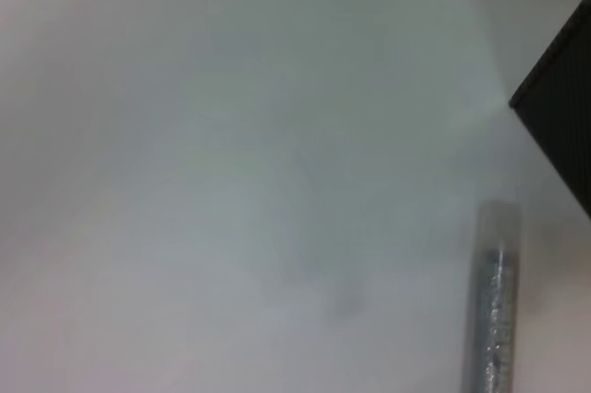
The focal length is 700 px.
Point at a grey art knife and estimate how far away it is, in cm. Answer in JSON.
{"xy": [492, 305], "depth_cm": 25.0}
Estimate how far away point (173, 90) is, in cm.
27.7
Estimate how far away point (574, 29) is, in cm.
19.0
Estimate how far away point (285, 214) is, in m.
0.262
